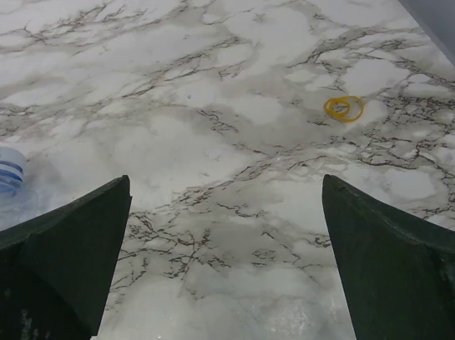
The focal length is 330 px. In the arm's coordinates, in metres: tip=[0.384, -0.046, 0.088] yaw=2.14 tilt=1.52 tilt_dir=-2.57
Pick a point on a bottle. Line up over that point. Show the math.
Bottle: pixel (2, 202)
Where the gripper would land: (240, 244)
Offset right in the picture ~ -0.179 m
Offset up in the picture ~ 0.037 m
Picture right, in the arm's axes = (cos(yaw), sin(yaw)) = (cos(2.14), sin(2.14)) = (-0.539, 0.842)
Picture up, in the arm's axes = (-sin(yaw), cos(yaw)) = (-0.842, -0.539)
Move = offset right * picture right + offset up * picture up = -0.179 * (-0.539, 0.842) + 0.037 * (-0.842, -0.539) = (0.065, -0.171) m
Target = tip + move = (0.384, -0.046) + (0.065, -0.171) = (0.449, -0.217) m
Length of the move = sqrt(0.065**2 + (-0.171)**2) = 0.183 m
Lined up before the move (within 0.02 m)? 0.183 >= 0.02, so no
